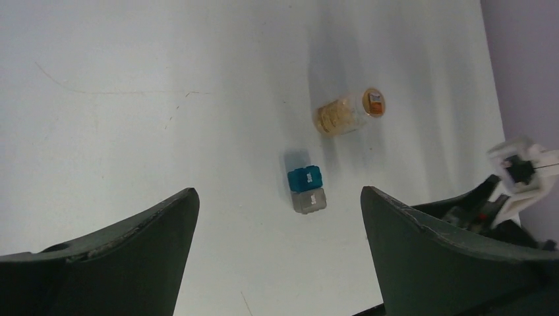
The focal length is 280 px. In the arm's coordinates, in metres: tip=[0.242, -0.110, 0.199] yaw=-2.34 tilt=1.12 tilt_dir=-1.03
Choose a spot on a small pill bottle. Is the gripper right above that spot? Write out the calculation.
Small pill bottle: at (340, 116)
Going straight down, the gripper lands at: (199, 203)
Gap right in the image ≈ 0.159 m
Gap up in the image ≈ 0.108 m
Image right, in the arm's axes = (cos(yaw), sin(yaw)) = (cos(-2.34), sin(-2.34)) = (-0.696, -0.718)
Image up, in the arm's axes = (-sin(yaw), cos(yaw)) = (0.718, -0.696)
Move = gap right · image right + gap up · image up = 0.159 · (-0.696, -0.718) + 0.108 · (0.718, -0.696) = (-0.033, -0.189) m
Goal = tip + move = (0.242, -0.110) + (-0.033, -0.189) = (0.209, -0.299) m
Distance to move = √((-0.033)² + (-0.189)²) = 0.192 m
Lined up (within 0.02 m)? 0.192 ≥ 0.02, so no
